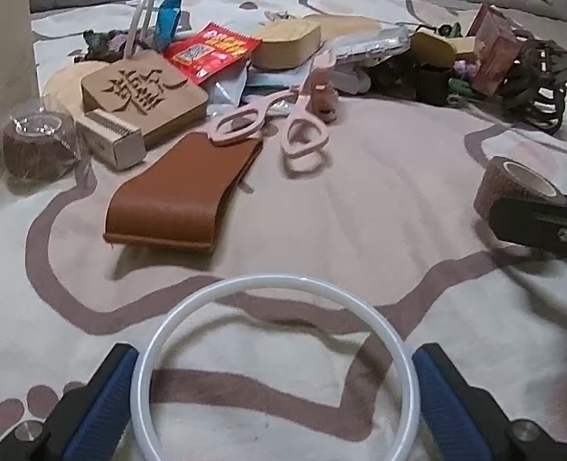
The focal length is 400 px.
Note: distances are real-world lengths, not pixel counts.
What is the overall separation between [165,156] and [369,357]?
0.467 feet

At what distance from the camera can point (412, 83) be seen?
298 millimetres

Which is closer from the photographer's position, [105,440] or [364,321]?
[105,440]

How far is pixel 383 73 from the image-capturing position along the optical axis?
0.968ft

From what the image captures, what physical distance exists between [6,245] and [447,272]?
19.9 centimetres

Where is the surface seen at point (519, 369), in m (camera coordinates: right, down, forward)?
(0.084, 0.048, 0.118)

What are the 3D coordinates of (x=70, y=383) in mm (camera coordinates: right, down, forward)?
(-70, 50, 112)

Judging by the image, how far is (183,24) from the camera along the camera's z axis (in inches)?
17.49

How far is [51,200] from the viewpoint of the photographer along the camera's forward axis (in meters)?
0.183

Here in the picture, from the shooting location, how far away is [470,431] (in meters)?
0.072

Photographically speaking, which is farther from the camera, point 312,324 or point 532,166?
point 532,166

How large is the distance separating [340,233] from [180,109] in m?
0.138

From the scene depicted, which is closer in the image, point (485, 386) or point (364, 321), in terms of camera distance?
point (485, 386)

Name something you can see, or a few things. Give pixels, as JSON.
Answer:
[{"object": "thin white ring", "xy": [275, 408]}]

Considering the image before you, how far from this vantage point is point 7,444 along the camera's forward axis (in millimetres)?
59

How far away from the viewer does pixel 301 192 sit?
0.197 metres

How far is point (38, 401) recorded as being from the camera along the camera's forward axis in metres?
0.104

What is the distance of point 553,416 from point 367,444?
6.7cm
